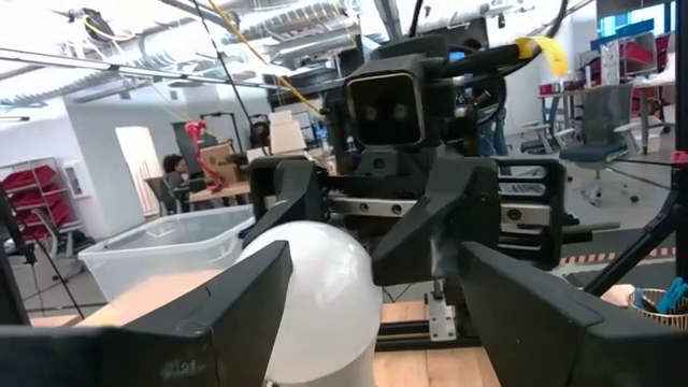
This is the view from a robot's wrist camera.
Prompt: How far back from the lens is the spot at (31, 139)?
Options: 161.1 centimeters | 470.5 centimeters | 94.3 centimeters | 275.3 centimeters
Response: 470.5 centimeters

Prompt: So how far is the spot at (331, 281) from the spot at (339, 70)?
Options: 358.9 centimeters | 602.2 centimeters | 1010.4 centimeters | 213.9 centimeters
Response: 602.2 centimeters

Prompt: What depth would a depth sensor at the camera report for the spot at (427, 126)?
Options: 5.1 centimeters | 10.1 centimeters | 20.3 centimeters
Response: 20.3 centimeters

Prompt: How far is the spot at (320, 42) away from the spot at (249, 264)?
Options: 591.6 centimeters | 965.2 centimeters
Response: 591.6 centimeters

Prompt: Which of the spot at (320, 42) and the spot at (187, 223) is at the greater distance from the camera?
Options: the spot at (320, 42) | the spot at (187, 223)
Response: the spot at (320, 42)

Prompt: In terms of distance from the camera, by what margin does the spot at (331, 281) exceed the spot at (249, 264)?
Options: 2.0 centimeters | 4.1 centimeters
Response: 4.1 centimeters

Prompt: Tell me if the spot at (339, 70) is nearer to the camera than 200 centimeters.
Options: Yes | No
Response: No

